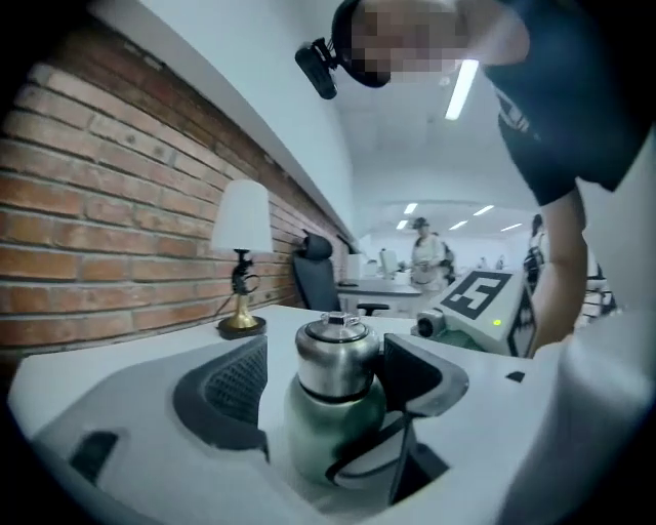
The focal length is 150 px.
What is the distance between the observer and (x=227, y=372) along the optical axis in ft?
0.210

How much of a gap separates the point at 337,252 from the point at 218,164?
1.677m

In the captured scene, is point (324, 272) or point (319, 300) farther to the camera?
point (324, 272)

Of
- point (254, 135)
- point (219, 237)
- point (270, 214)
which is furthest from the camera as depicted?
point (270, 214)

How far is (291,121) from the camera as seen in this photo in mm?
577

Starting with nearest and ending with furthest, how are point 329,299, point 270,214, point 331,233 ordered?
point 270,214, point 329,299, point 331,233

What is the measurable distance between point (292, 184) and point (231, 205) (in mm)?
686

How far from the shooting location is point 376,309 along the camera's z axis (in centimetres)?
113.4

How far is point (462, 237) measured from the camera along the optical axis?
358.7 centimetres

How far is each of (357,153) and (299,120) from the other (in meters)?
2.491

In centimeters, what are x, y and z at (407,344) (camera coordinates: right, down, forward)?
(5.1, 5.3, 8.6)

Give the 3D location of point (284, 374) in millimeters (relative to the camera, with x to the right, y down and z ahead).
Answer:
(-73, 191, 219)

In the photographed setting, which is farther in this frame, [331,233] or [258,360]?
[331,233]

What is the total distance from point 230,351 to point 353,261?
2.656m

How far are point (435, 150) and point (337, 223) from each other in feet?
8.547

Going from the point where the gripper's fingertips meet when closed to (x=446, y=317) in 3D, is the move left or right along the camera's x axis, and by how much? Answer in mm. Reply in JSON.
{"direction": "right", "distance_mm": 101}

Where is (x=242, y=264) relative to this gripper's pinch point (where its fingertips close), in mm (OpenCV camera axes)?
(-224, -46, 250)

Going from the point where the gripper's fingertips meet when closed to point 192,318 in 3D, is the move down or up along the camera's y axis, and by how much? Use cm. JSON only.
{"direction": "down", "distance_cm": 11.1}

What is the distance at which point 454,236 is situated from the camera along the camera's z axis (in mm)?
3675

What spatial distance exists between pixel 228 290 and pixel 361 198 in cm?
273.8

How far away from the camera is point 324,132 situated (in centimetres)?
104.3

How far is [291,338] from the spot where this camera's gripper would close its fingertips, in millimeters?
305

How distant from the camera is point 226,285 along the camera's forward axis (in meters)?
0.470

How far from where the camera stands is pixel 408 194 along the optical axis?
2448 millimetres

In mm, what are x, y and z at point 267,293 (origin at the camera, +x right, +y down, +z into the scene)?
(-286, 153, 686)

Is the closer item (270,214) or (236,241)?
(236,241)

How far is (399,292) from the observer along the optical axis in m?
1.130
